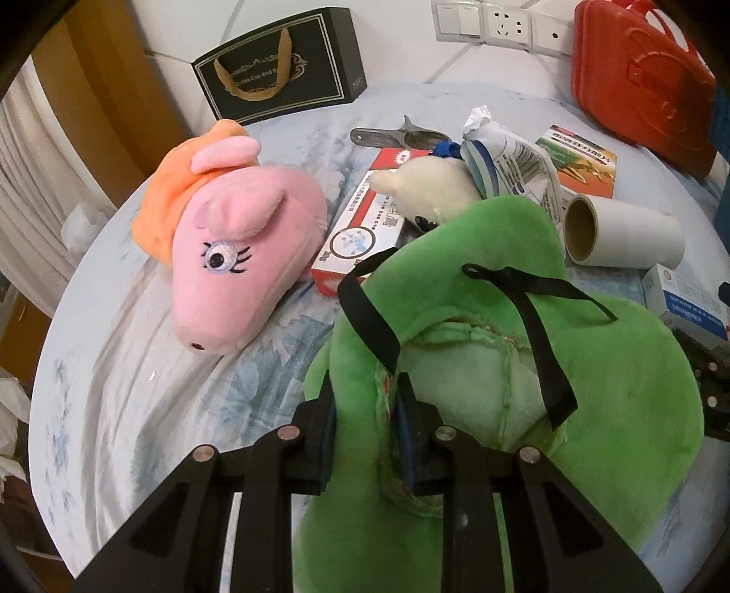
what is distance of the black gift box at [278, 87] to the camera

32.4 cm

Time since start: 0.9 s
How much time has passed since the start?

0.9 seconds

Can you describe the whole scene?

A table with a pale, patterned cloth holds a green plush item with black straps, a pink plush toy with an orange part, small boxes, a cardboard tube and other odds and ends. A black bag with a gold-coloured handle and a red plastic case stand near the tiled wall, which has switches and sockets on it. The black jaws of a gripper reach in from the bottom.

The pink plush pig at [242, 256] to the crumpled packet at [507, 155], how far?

13.0 cm

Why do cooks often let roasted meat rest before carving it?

Resting helps the meat keep more of its juices when it is cut.

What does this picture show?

A gripper is reaching over a green plush item with black straps on a cluttered table covered with a pale cloth.

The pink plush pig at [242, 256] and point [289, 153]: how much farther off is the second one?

15.7 cm

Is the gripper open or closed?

The gripper is open.

